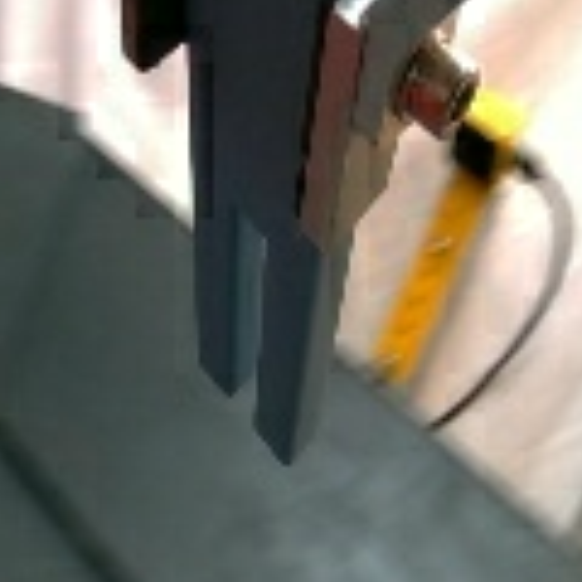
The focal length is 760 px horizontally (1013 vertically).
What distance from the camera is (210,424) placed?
0.542 m

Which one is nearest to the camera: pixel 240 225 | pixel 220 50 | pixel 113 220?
pixel 220 50

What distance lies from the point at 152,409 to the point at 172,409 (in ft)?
0.046

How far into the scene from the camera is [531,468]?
0.614m

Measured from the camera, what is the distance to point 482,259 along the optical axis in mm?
642

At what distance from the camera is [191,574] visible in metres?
0.491

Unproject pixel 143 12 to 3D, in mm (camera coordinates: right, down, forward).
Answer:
(-28, -40, 141)

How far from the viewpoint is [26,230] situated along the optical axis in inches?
23.41

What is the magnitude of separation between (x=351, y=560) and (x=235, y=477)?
0.287 ft

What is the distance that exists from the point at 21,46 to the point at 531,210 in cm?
57.0

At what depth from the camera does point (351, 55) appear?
109mm

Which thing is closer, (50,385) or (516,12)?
(50,385)

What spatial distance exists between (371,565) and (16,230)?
0.328m

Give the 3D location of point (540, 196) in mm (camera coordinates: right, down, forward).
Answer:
(195, -56, 623)

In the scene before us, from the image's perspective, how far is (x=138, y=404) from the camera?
1.798 ft

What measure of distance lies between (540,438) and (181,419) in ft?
0.914

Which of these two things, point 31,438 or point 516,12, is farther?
point 516,12

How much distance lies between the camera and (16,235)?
585mm

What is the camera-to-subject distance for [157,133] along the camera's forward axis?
30.14 inches

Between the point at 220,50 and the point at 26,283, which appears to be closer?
the point at 220,50

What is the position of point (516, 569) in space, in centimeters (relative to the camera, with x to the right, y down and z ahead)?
(14.2, 13.3, 50.6)

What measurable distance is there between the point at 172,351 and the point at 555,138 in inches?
12.69

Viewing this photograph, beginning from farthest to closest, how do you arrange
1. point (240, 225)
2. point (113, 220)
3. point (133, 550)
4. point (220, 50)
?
1. point (113, 220)
2. point (133, 550)
3. point (240, 225)
4. point (220, 50)
